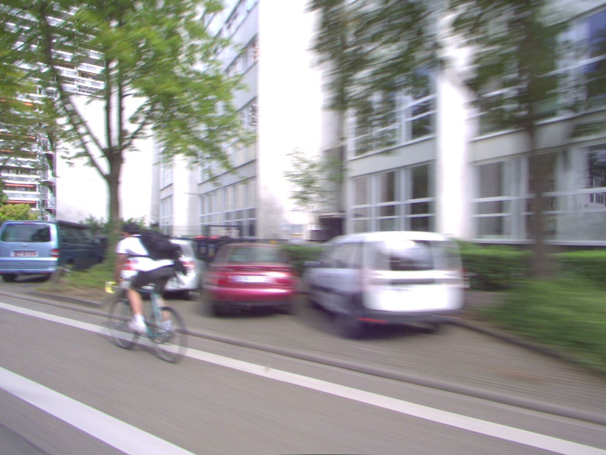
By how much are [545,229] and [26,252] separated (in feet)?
47.0

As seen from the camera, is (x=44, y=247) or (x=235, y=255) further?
(x=44, y=247)

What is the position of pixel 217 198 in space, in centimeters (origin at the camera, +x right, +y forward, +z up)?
(-541, 2409, 179)

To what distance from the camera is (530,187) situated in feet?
20.5

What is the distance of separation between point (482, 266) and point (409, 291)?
6207 millimetres

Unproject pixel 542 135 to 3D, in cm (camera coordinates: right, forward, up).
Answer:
(409, 616, 150)

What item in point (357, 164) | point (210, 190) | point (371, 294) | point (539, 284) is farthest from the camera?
point (210, 190)

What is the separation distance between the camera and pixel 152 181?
32518mm

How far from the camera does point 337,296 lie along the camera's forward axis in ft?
20.9

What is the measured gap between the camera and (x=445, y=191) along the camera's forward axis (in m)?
13.3

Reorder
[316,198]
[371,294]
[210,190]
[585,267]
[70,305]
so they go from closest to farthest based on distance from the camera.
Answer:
[371,294] → [70,305] → [585,267] → [316,198] → [210,190]

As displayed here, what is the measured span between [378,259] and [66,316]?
6092 mm

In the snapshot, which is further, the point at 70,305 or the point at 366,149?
the point at 366,149

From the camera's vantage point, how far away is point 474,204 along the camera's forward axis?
13.9 m

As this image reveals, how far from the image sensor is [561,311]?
521 cm

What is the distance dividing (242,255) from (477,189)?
9887 millimetres

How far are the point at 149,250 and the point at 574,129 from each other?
22.2ft

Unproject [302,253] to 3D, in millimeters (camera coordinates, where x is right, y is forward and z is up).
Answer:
(-6, 13780, -906)

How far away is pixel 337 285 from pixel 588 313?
3.67m

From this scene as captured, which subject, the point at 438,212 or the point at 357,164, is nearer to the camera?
the point at 438,212

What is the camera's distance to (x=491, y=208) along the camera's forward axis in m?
14.6

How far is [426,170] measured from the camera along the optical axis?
15891 mm

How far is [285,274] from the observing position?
274 inches
